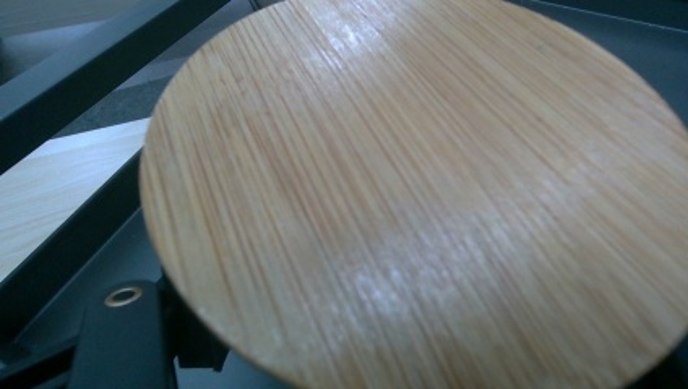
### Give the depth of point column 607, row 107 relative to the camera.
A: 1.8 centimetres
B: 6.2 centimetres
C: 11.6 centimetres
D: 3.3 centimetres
B

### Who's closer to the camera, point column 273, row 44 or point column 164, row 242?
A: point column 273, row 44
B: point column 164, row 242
B

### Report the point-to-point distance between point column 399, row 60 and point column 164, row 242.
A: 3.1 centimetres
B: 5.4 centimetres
B

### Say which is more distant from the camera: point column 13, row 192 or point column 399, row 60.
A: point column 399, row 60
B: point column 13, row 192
B

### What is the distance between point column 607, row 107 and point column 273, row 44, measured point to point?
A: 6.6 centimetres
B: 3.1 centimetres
A

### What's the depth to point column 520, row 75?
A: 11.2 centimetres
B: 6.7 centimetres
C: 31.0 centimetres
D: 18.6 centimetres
B

